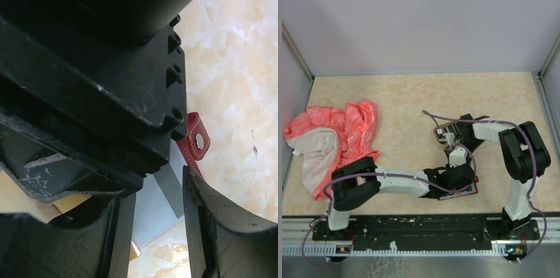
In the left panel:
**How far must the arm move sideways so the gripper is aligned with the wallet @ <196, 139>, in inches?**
Right 0.9 inches

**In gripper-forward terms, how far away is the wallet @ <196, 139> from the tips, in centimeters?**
1.8 centimeters

